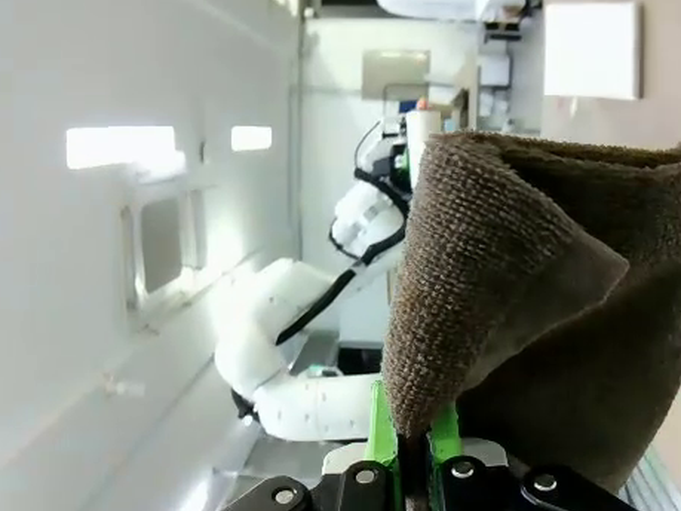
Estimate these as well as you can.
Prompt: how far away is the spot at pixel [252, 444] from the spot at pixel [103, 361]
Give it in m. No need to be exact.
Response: The estimated distance from the spot at pixel [252, 444] to the spot at pixel [103, 361] is 2.4 meters.

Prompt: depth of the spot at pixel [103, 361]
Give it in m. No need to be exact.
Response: The spot at pixel [103, 361] appears at a camera distance of 2.4 meters.

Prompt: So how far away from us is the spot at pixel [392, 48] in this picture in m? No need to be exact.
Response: Looking through the camera, the spot at pixel [392, 48] is about 5.7 meters away.

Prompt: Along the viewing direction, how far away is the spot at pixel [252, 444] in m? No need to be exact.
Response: The camera sees the spot at pixel [252, 444] at a depth of 4.5 meters.

